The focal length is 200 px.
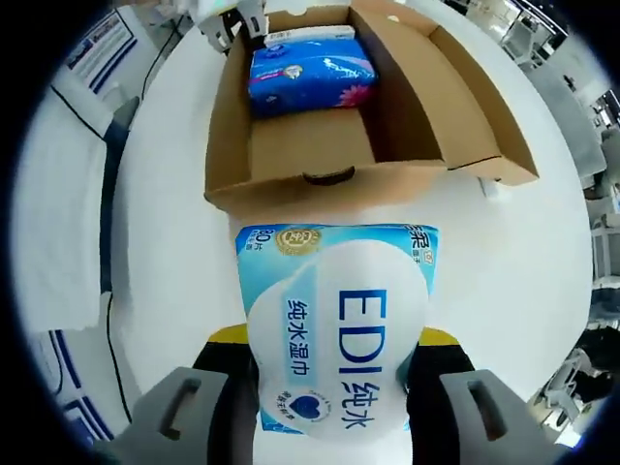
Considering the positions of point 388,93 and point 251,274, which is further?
point 388,93

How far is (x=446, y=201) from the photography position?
0.195 meters

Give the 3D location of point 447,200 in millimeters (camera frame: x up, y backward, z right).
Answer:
(42, -195, 139)

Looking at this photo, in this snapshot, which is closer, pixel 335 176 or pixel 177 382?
pixel 177 382

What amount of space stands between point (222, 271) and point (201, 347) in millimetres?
96

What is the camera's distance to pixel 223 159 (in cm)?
13.2

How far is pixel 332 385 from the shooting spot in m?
0.063

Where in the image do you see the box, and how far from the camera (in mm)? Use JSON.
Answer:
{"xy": [228, 135], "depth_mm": 142}

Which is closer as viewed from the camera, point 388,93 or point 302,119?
point 388,93

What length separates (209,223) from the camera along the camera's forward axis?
19.3 centimetres

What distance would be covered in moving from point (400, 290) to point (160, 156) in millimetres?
321

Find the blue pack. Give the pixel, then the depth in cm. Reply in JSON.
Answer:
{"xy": [310, 72], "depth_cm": 15.3}

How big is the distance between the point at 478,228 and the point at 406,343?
0.205 metres

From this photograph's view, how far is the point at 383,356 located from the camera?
6.4 cm

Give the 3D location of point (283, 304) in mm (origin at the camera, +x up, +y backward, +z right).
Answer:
(-23, -68, -14)

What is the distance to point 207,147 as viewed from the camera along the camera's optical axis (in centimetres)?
10.9

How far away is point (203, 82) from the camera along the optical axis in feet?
0.731

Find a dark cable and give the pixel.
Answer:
[108,321]

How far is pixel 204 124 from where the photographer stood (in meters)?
0.210

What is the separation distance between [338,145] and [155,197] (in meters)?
0.239
